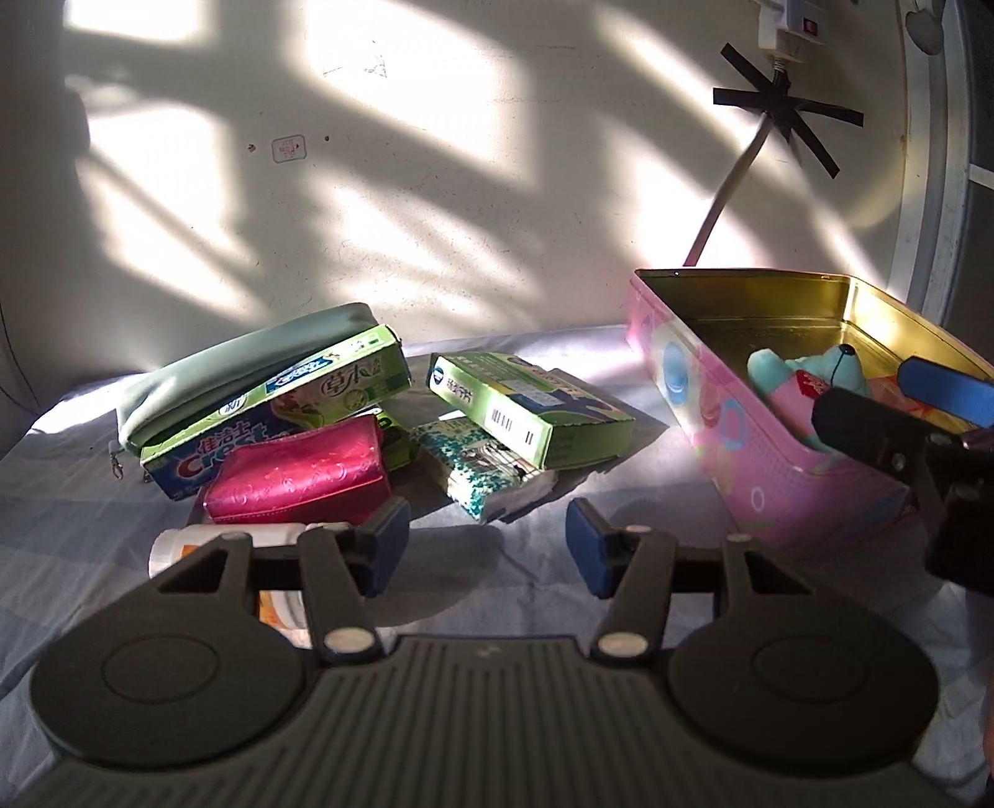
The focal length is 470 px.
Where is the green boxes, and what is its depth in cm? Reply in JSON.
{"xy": [528, 404], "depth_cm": 26.1}
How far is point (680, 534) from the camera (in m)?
0.229
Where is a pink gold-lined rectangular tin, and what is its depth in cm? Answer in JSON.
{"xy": [734, 423], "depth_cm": 22.9}
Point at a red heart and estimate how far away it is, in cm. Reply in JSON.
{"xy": [807, 385], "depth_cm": 23.8}
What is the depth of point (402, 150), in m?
0.376
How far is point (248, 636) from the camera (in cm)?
5.7
